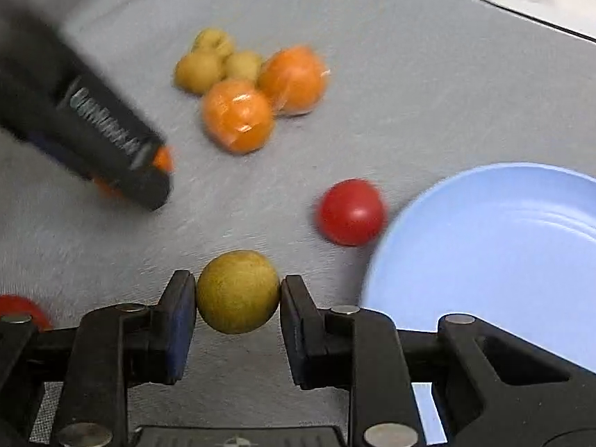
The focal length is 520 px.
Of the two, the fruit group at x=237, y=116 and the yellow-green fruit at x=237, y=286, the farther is the fruit group.
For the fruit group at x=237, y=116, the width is 4.2 centimetres.
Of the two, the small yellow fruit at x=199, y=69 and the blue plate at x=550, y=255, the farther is the small yellow fruit.
